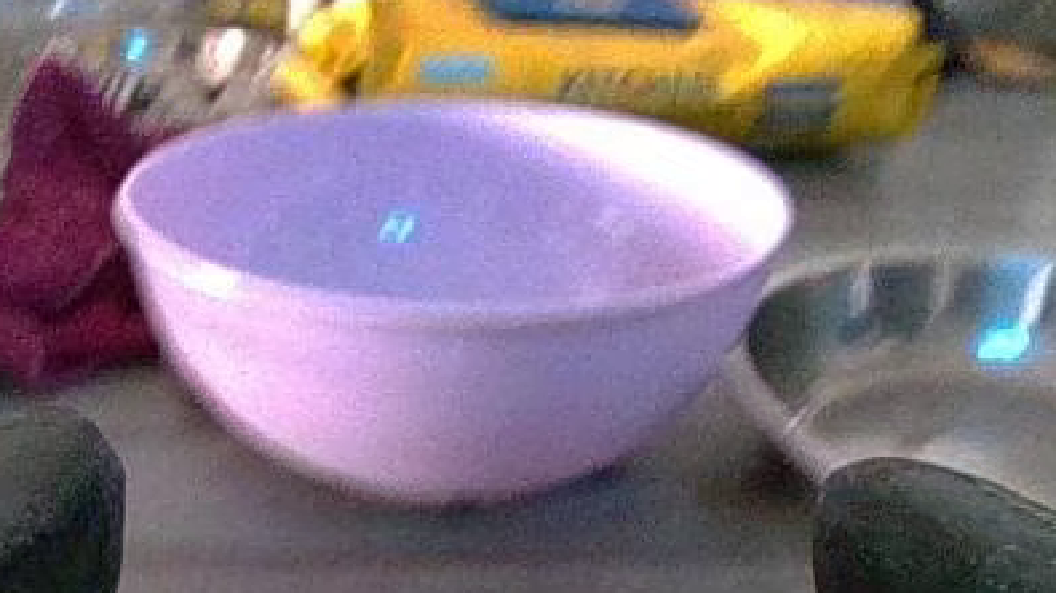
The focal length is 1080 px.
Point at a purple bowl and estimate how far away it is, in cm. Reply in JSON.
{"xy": [447, 281], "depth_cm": 27.4}
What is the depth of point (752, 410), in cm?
21.8
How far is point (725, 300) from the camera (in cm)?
19.5
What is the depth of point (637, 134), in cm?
27.2
